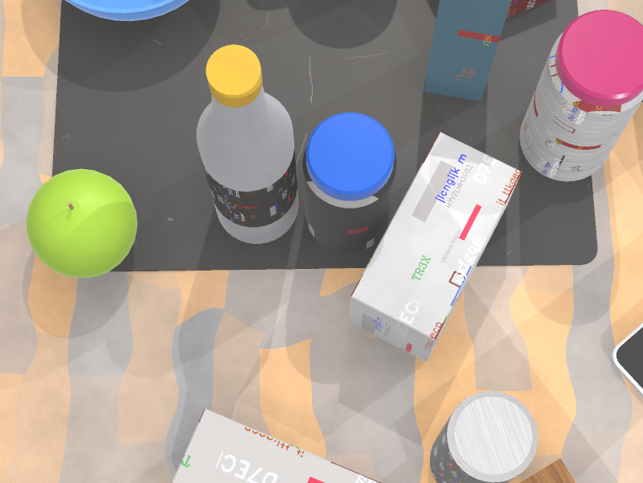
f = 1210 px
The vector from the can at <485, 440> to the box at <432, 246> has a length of 6 inches.
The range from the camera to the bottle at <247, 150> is 28 inches.
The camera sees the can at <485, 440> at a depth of 28 inches.
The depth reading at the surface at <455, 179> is 32 inches.
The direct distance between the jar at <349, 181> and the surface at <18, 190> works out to 11 inches.
